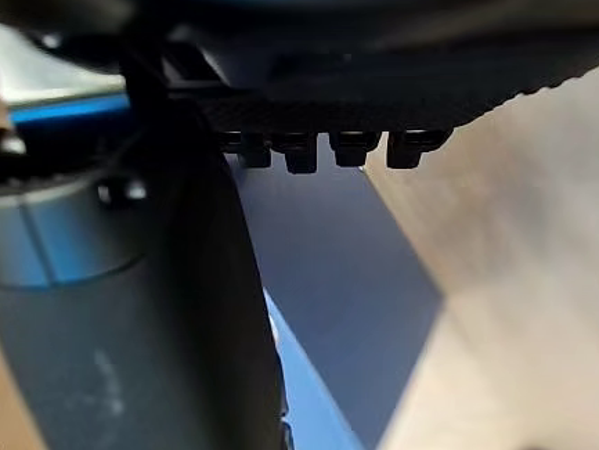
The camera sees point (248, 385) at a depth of 2.6 in.
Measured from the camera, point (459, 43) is 1.9 in away.
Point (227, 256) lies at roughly 2.4 in from the camera.
